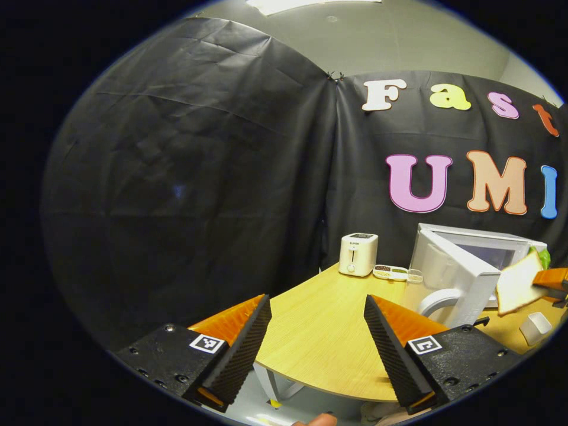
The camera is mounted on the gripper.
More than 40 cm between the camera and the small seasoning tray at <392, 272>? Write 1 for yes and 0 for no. 1
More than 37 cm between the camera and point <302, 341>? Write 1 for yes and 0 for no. 0
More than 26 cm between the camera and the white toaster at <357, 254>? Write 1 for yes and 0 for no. 1
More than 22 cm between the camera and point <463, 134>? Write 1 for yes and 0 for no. 1
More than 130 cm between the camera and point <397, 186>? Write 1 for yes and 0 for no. 0
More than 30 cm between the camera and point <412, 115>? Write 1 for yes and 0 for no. 1
